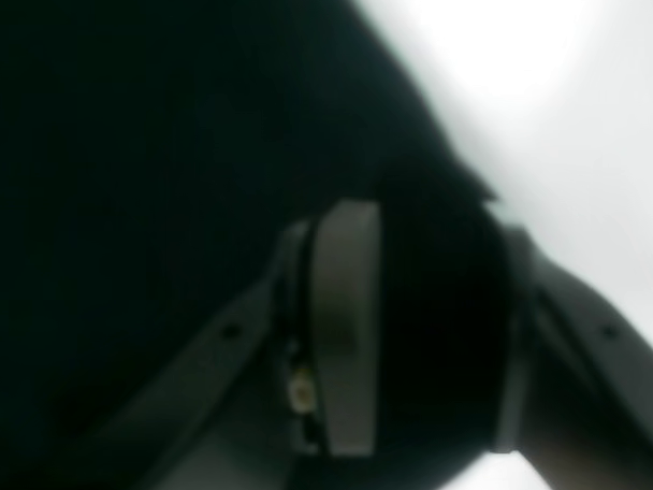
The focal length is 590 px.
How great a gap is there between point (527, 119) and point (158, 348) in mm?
126

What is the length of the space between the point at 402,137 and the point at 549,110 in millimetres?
46

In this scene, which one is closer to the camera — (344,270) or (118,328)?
(344,270)

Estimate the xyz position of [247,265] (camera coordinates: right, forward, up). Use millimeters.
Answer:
(-21, 171, -6)

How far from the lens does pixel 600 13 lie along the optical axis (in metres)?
0.170

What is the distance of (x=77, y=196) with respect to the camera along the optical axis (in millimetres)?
185

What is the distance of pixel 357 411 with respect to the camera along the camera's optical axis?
96 millimetres

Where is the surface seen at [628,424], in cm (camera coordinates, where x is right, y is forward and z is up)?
(3.4, 6.0, -2.0)

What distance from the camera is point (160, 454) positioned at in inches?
2.54

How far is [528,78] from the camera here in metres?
0.173

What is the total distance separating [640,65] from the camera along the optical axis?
6.50 inches

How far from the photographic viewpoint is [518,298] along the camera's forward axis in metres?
0.087

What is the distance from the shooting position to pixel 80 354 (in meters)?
0.181

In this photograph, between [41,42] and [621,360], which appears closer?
[621,360]

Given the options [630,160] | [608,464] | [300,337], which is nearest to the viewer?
[608,464]

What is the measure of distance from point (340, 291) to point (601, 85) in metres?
0.123

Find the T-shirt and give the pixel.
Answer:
[56,210]

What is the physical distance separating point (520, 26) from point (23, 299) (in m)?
0.168
